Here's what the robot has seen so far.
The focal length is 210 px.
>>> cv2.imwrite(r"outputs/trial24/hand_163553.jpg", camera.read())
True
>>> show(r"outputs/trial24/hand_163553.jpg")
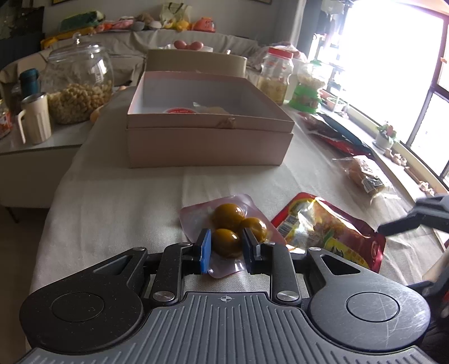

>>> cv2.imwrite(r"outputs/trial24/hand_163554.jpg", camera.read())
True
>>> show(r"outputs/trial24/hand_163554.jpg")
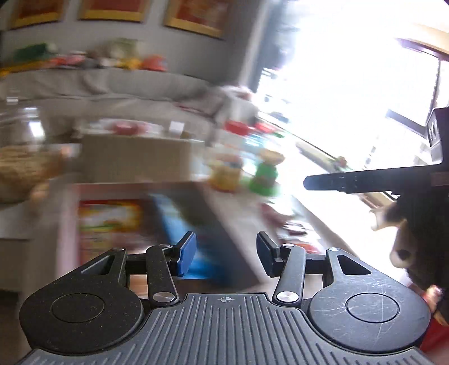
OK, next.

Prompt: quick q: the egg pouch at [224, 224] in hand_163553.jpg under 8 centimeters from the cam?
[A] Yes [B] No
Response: [B] No

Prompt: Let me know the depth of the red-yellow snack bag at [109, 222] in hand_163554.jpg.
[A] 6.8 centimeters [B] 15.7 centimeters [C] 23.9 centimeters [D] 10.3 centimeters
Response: [C] 23.9 centimeters

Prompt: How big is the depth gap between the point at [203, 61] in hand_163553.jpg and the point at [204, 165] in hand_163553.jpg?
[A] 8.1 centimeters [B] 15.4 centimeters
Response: [B] 15.4 centimeters

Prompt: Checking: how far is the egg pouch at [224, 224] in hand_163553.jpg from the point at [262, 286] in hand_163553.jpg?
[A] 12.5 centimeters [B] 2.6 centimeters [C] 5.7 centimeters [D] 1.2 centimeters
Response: [C] 5.7 centimeters

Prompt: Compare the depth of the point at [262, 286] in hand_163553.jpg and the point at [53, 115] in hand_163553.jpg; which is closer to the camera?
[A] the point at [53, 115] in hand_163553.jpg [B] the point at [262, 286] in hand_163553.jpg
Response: [B] the point at [262, 286] in hand_163553.jpg

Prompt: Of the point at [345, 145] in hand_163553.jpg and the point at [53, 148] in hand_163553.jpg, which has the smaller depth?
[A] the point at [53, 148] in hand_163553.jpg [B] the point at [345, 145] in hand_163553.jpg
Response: [B] the point at [345, 145] in hand_163553.jpg

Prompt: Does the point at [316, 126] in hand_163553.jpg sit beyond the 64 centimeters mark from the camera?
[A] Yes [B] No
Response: [B] No

